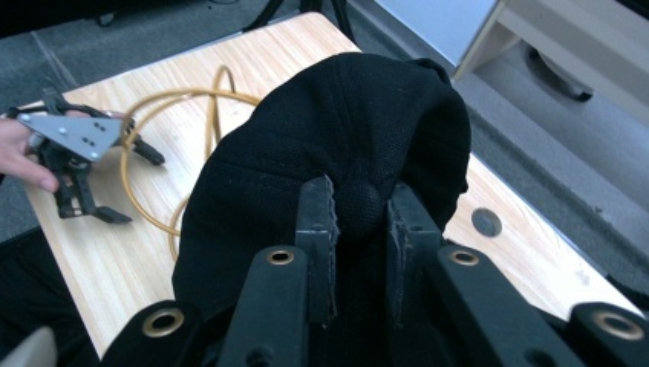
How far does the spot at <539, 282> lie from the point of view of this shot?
480 millimeters
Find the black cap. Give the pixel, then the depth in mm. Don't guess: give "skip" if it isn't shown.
<337, 144>, 110 millimeters
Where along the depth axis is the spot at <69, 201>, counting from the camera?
378 millimeters
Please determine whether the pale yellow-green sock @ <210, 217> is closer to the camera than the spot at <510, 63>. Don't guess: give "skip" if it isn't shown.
skip
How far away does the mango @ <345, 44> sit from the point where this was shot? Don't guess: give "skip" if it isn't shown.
skip
